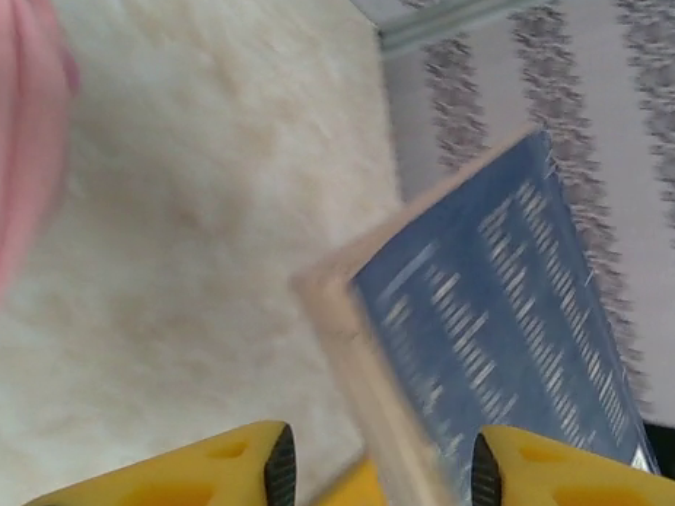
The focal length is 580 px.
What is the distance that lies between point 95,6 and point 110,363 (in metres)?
0.208

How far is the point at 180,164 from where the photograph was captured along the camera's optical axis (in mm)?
381

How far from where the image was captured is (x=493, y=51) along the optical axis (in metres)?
0.786

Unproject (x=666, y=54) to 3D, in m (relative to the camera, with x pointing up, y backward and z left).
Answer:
(0.245, -0.672, -0.407)

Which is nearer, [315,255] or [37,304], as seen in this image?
[37,304]

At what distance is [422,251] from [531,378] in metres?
0.067

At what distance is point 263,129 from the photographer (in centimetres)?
47.9

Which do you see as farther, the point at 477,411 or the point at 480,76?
the point at 480,76

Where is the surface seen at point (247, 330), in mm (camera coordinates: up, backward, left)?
(-54, -408, 62)

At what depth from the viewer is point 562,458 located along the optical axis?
7.6cm

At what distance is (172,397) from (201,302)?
64 mm

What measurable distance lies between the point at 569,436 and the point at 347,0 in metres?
0.642

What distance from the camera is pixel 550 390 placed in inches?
7.66

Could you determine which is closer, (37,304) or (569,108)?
(37,304)

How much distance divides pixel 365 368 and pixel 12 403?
0.189m

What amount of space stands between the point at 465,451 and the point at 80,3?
0.321 metres

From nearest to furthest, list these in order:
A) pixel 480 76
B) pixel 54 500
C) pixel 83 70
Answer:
pixel 54 500
pixel 83 70
pixel 480 76

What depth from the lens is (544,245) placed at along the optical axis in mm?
203

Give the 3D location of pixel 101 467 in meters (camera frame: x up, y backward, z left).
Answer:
(-0.104, -0.288, 0.115)

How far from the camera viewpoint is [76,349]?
0.950 ft

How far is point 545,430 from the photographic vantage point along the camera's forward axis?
0.623 ft

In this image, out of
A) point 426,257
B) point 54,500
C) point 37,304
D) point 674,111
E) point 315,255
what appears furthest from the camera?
point 674,111

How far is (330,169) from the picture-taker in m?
0.574
